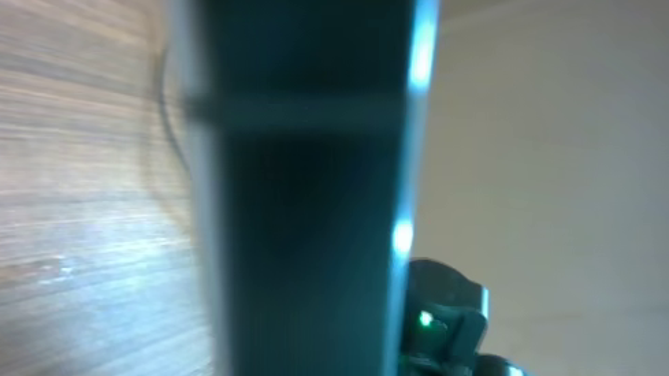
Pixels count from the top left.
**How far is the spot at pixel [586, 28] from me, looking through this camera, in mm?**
Approx. 860 millimetres.

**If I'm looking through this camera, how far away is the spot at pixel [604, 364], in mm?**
Approx. 860 millimetres.

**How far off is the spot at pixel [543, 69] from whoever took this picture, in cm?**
Approx. 88.4 centimetres.

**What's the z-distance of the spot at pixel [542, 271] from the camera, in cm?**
Approx. 89.6 centimetres.

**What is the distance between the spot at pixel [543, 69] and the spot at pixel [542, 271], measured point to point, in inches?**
Approx. 15.8 inches.

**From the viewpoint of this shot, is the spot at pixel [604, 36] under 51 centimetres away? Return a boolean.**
False

